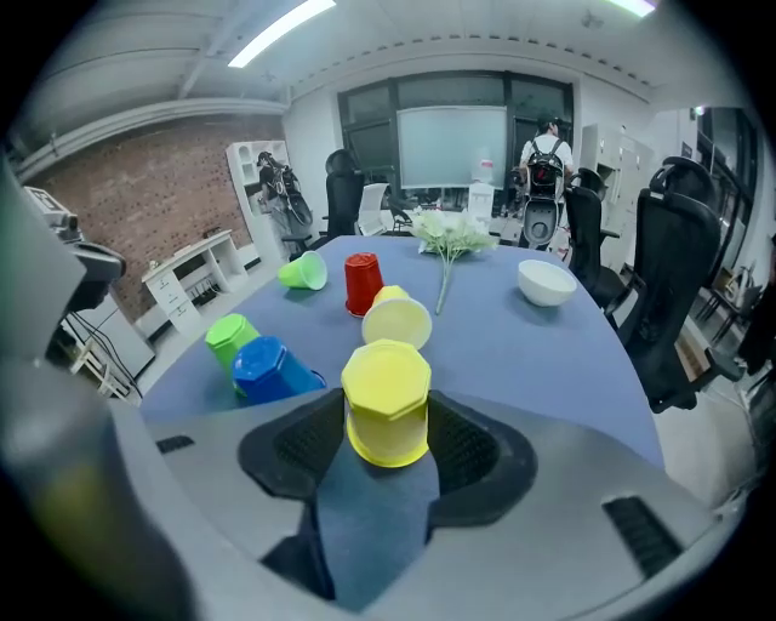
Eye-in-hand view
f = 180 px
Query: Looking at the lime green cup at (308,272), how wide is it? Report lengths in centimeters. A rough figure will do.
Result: About 6 cm, judging by the image.
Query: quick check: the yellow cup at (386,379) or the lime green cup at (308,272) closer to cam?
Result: I'd say the yellow cup.
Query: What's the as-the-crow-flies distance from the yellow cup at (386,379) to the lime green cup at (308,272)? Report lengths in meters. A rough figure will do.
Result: 0.29 m
